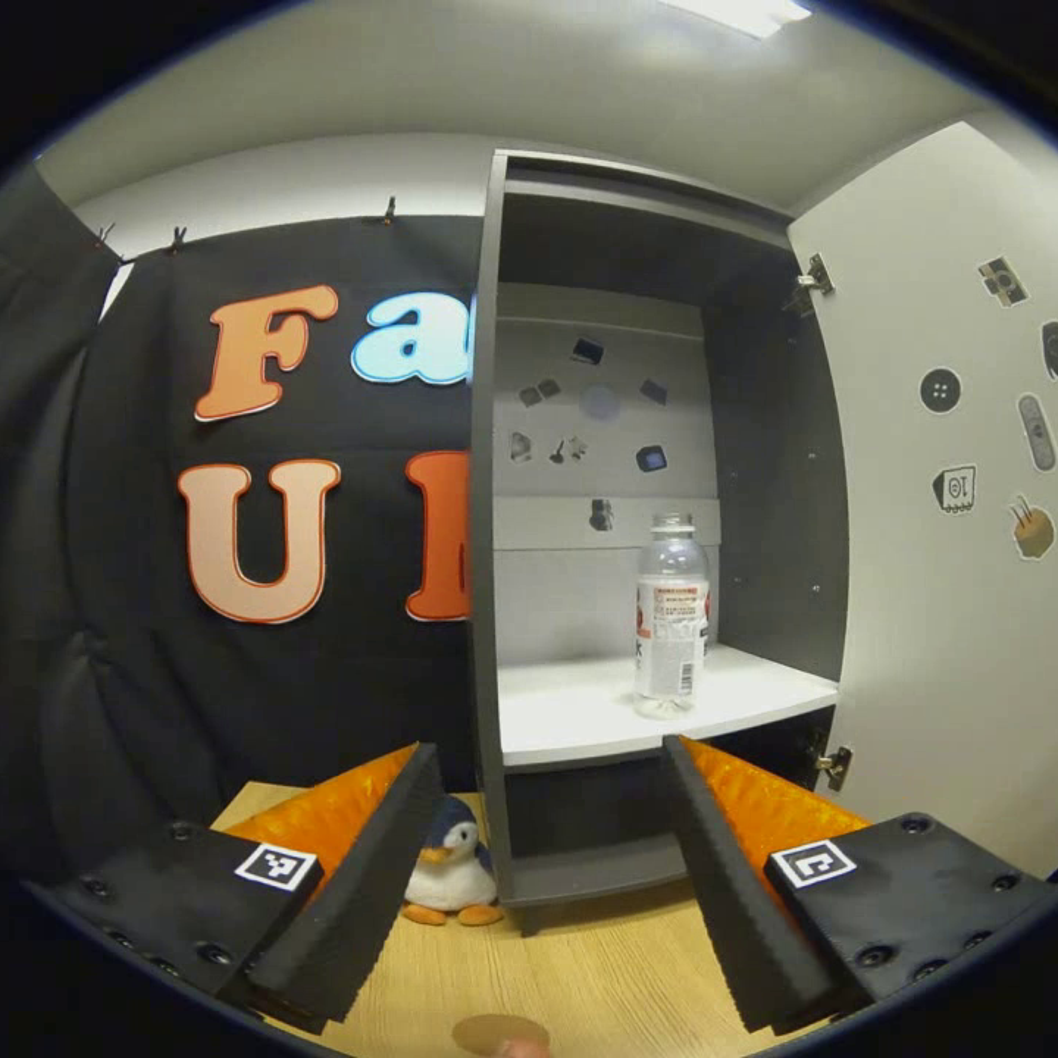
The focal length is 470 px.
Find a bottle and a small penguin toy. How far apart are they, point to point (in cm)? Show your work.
Bottle: pixel (670, 582), depth ≈ 37.8 cm
Small penguin toy: pixel (454, 886), depth ≈ 37.7 cm
Gap across the image ≈ 45.1 cm
Depth gap = 37.8 - 37.7 = 0.1 cm
Straight-line distance = √(gap across the image² + depth gap²) = √(45.1² + 0.1²) = 45.1 cm
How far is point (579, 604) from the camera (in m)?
0.62
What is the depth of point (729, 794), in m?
0.10
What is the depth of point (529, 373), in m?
0.63
